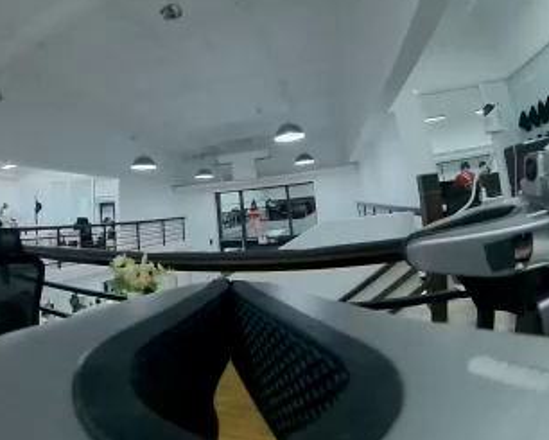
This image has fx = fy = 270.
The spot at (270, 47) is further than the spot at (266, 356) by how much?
319 cm
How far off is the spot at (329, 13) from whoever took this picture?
277 cm
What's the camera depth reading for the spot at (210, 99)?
455 cm
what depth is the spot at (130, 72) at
324 cm
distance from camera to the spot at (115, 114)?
431 cm
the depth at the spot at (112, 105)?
408 cm
